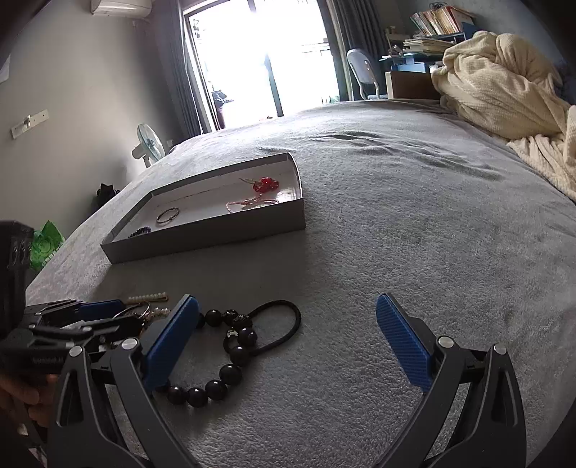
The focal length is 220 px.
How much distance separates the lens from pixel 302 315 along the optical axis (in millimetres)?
154

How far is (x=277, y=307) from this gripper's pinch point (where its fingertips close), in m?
0.04

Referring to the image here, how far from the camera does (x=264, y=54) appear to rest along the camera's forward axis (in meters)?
1.99

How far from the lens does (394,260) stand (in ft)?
0.58

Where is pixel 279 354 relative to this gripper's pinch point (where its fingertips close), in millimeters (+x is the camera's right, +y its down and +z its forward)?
(-5, 42, 2)

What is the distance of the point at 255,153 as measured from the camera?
55.2cm

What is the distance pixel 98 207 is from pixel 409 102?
210.4 centimetres

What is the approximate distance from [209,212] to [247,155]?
0.957 ft

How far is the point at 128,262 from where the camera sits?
252mm

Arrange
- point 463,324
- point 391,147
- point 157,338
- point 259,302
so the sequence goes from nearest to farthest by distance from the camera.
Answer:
point 157,338, point 463,324, point 259,302, point 391,147

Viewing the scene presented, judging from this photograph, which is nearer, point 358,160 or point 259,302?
point 259,302

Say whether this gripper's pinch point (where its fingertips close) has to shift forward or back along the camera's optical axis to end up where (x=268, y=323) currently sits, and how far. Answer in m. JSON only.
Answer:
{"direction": "forward", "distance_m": 0.025}

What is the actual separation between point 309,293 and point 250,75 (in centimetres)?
308.2

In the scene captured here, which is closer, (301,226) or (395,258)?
(395,258)

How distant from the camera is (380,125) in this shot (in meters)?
0.60

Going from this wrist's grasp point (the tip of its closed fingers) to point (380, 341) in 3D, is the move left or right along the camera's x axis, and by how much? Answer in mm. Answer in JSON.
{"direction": "right", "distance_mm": 61}

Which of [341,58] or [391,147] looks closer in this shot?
[391,147]

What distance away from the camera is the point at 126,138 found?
1.50m

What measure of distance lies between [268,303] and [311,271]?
0.153 ft

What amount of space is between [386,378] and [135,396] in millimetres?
126

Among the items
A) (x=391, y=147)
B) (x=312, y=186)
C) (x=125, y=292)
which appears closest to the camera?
(x=125, y=292)

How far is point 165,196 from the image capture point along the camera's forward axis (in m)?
0.40

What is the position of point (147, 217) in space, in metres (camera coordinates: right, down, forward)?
(-0.266, -0.037, 0.368)

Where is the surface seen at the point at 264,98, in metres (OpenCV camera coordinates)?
(-0.269, -1.810, 2.513)

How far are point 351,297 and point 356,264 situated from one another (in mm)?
36

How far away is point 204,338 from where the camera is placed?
0.15 m

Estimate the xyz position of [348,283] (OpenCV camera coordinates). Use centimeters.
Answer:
(5.1, 3.7, 16.9)
